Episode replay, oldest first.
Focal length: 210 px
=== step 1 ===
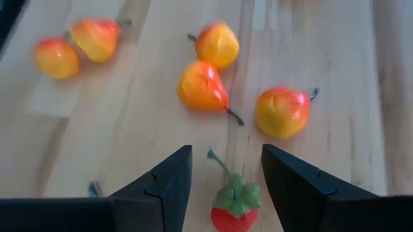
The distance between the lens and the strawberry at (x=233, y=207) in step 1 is four inches.
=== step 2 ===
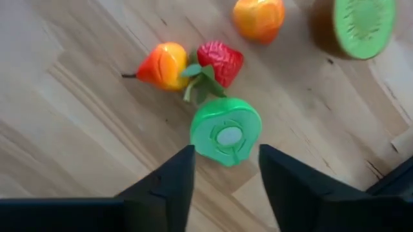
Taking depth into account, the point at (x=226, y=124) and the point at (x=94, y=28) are four inches apart.
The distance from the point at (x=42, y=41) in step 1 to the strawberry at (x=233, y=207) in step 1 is seven inches.
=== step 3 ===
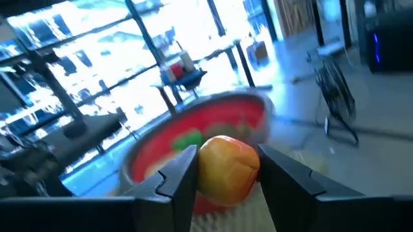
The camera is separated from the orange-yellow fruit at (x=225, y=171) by three inches.
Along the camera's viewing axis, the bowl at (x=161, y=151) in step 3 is twelve inches out.
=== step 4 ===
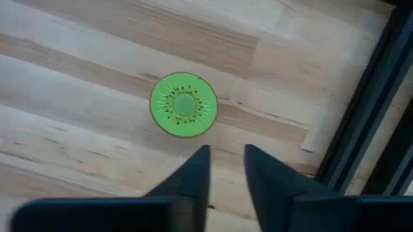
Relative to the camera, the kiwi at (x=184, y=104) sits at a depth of six inches.
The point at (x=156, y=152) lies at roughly eight inches from the camera.
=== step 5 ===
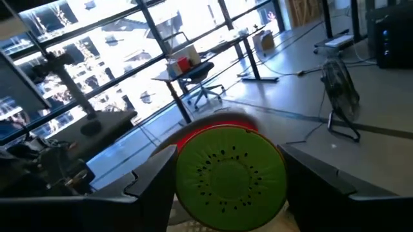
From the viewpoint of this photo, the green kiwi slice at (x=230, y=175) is three inches away.
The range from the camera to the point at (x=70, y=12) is one hundred twelve inches.
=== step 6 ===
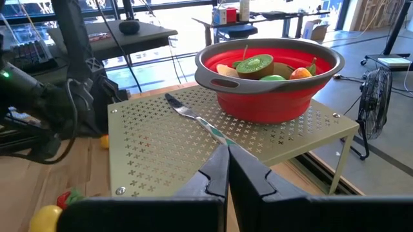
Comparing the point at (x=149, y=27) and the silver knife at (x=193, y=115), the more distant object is the point at (x=149, y=27).
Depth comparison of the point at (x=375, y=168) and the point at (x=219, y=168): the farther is the point at (x=375, y=168).
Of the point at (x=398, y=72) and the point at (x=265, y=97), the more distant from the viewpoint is the point at (x=398, y=72).
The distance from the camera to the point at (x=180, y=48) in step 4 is seven inches.
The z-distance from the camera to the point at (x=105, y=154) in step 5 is one hundred twenty-seven inches.
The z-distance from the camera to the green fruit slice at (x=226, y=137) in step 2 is five inches.
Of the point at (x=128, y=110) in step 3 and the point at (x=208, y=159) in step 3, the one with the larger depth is the point at (x=128, y=110) in step 3.
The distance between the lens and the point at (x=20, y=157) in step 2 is six inches.
